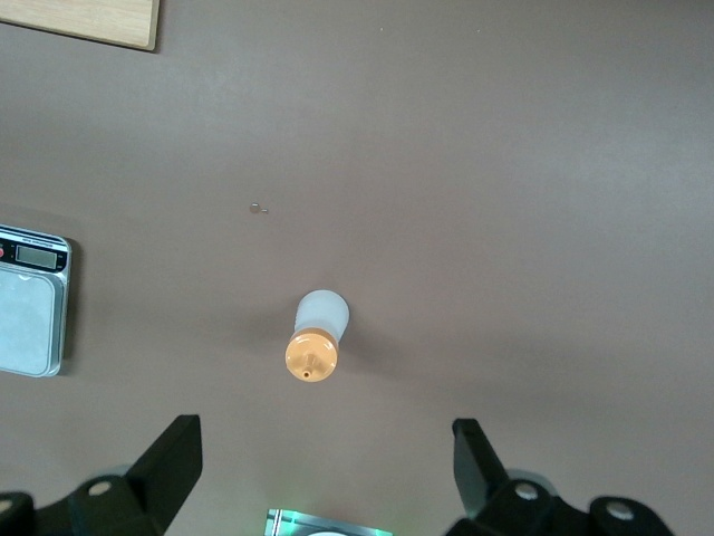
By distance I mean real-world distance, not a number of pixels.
Straight-line distance, point 378,213 to point 113,486: 0.489 metres.
The z-distance from the camera to point 378,213 is 0.571 metres.
Seen from the camera, of point 113,486 and point 204,342 the further one is point 204,342.
Looking through the camera, point 277,175 is about 0.567 metres away.
The straight-line distance between point 277,175 and point 589,153 is 0.403 metres.
From the viewpoint of this photo, point 539,439 is 0.621 metres away.
The distance separating point 539,439 and point 204,342 is roughly 0.501 metres.
Point 483,283 is at a depth of 0.583 metres.
